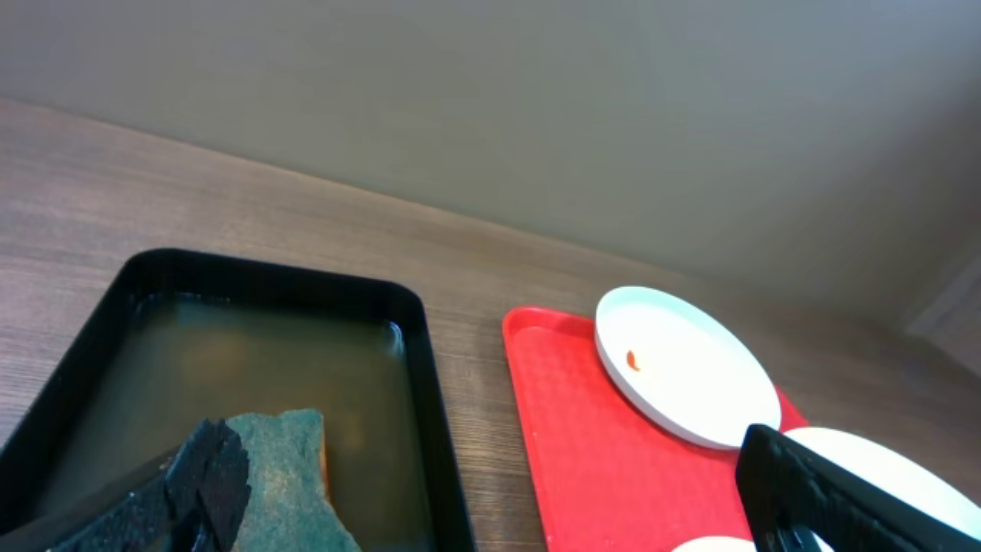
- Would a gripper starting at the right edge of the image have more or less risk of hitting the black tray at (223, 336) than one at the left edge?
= less
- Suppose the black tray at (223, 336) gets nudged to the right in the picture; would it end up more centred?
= yes
